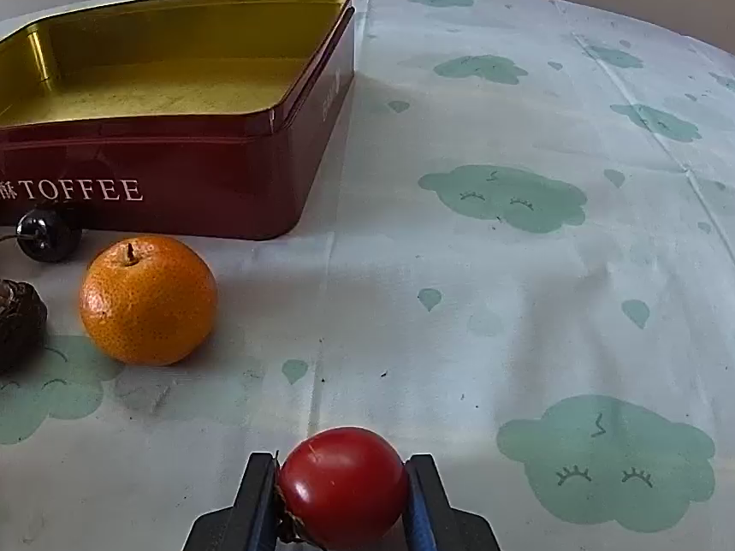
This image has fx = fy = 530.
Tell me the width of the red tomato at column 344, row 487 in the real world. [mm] 26
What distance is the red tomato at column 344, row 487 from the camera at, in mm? 103
